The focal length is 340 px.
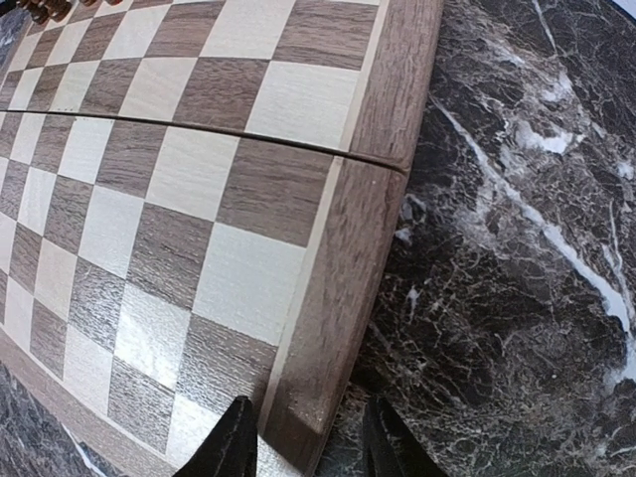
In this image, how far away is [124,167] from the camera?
0.377ft

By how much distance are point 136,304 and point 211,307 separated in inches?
1.23

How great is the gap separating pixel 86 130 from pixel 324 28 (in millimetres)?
108

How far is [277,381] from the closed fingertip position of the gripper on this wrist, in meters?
0.01

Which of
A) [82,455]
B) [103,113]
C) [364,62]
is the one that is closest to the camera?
[364,62]

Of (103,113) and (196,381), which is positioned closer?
(196,381)

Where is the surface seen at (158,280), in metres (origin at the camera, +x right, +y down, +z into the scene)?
(-0.051, 0.014, 0.107)

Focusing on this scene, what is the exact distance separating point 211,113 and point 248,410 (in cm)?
9.5

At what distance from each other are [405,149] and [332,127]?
0.02 meters

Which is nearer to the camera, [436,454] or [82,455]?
[436,454]

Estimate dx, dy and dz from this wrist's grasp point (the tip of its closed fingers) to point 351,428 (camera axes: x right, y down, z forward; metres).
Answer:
(0.015, 0.019, 0.019)

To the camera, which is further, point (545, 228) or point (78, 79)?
point (78, 79)

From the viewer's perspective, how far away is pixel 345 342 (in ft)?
0.30

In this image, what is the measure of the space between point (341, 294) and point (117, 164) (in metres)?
0.10

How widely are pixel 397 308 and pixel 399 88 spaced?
2.83 inches

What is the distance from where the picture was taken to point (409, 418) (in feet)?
0.35

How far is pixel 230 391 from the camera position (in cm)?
9.8

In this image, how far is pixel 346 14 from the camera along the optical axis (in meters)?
0.10

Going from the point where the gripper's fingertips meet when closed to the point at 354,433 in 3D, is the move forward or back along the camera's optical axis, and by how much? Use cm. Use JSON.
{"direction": "forward", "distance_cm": 1.8}

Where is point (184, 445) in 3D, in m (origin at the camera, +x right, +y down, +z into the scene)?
(-0.044, 0.074, 0.100)

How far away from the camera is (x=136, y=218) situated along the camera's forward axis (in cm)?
11.1

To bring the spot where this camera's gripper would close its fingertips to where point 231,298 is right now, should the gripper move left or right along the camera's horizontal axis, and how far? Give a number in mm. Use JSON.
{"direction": "left", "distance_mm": 24}

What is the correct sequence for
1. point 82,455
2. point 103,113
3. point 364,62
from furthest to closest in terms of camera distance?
point 82,455 → point 103,113 → point 364,62

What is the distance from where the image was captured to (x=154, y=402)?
104 mm

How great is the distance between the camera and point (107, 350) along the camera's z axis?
0.11 metres

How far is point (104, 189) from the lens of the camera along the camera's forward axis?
11.6 centimetres

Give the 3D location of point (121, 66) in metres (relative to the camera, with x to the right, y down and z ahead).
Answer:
(-0.083, -0.076, 0.122)
